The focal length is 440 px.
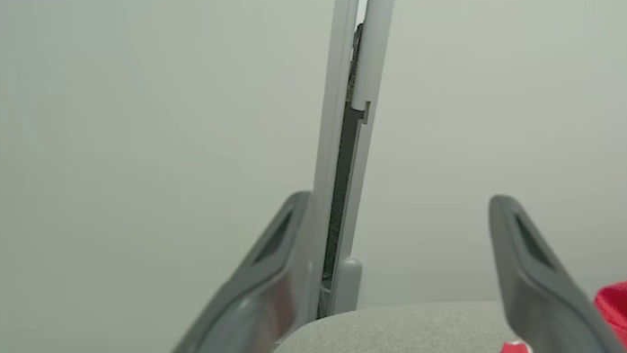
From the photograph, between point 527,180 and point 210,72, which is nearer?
point 210,72

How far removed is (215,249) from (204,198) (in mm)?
82

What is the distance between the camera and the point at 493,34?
0.608 meters

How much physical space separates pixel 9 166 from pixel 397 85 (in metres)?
0.494

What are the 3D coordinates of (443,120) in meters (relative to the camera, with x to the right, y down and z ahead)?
(0.196, -0.086, 0.651)

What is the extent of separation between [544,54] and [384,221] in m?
0.366

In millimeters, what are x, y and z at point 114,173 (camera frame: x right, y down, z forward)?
(-249, -3, 620)

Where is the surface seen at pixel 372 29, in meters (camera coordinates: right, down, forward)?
(0.078, -0.199, 0.591)

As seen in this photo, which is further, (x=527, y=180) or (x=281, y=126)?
(x=527, y=180)

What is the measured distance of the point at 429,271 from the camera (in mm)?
754

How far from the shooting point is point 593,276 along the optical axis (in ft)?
2.683

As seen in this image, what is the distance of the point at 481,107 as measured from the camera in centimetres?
64.8

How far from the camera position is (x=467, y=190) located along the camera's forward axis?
702 millimetres

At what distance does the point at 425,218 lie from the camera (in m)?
0.712

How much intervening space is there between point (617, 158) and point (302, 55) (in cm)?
59.6

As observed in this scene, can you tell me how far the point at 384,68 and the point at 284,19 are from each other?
14.6cm

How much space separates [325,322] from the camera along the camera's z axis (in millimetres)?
426

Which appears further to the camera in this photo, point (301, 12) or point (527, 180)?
point (527, 180)

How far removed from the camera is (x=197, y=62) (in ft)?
1.915

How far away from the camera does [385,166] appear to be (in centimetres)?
66.8

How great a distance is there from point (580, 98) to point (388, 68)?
340mm
